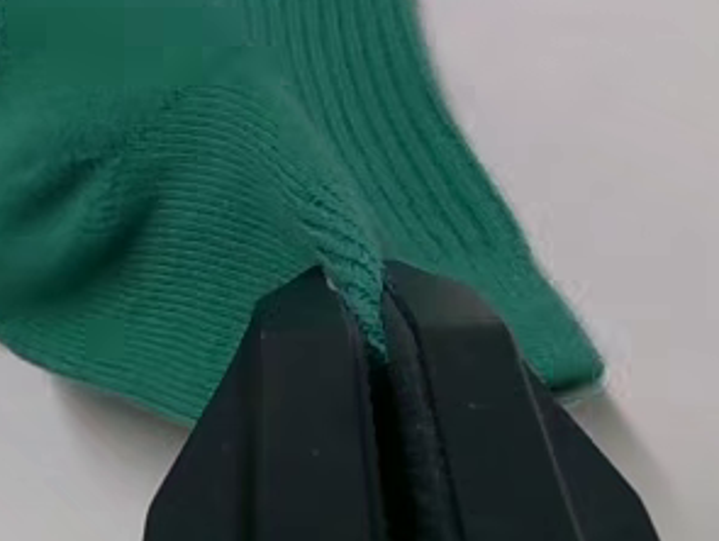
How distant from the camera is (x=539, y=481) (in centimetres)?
6.6

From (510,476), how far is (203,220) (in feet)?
0.227

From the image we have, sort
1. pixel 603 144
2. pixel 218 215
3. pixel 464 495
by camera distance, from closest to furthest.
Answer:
pixel 464 495, pixel 218 215, pixel 603 144

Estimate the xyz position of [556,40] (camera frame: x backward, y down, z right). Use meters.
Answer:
(-0.159, -0.038, 0.033)

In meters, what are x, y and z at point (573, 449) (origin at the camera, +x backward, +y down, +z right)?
(-0.070, 0.013, 0.015)

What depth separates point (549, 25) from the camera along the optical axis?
0.527ft

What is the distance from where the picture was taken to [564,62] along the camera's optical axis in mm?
157

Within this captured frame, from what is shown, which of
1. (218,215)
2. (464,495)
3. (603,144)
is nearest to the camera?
(464,495)

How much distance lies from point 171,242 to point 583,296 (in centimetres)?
5.7

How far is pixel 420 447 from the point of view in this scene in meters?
0.068

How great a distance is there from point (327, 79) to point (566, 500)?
0.104 metres

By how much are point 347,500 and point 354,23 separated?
0.382 ft

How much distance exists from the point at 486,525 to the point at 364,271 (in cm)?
3.2

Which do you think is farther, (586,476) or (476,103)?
(476,103)

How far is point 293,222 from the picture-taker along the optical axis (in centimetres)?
11.2

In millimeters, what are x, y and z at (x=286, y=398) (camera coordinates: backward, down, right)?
(-70, 9, -5)

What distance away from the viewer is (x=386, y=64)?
0.159 meters

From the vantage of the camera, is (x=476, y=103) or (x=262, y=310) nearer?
(x=262, y=310)

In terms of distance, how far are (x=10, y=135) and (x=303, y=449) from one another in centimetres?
9.3

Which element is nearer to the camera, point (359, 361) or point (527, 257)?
point (359, 361)

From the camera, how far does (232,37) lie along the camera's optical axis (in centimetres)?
14.7

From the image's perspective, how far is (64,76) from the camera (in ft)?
0.470

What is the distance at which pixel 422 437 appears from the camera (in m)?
0.068
